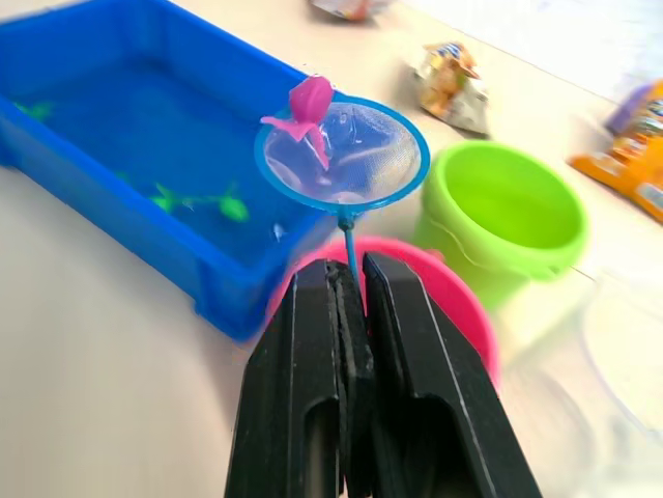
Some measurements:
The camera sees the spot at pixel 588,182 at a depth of 0.512 metres.
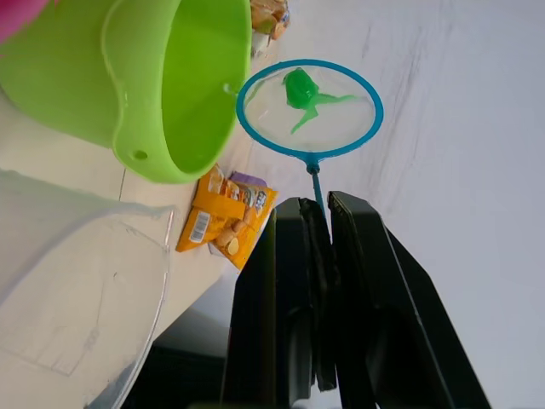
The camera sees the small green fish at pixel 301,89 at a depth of 0.191 metres.
